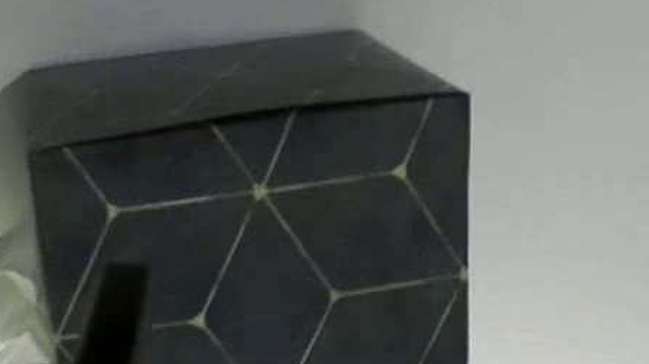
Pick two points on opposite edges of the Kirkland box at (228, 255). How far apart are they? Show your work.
True span ~ 12.6 cm
Edge pixels: (43, 278), (465, 226)
Apparent span = sqrt((465 - 43)**2 + (278 - 226)**2) = 425 px
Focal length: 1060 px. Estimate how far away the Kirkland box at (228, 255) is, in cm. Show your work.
Distance from the camera = focal length * true span / apparent span = 1060 * 12.6 / 425 = 31.4 cm
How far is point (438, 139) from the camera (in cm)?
31.0
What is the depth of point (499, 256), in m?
0.46
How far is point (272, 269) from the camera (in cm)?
31.2
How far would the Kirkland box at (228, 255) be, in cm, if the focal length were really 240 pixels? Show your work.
Distance from the camera = focal length * true span / apparent span = 240 * 12.6 / 425 = 7.1 cm
